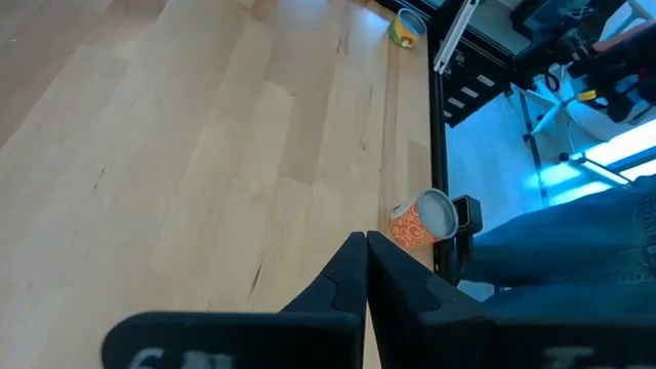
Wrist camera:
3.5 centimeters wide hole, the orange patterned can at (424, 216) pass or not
no
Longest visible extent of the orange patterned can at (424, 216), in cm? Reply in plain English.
That's around 8.4 centimeters.
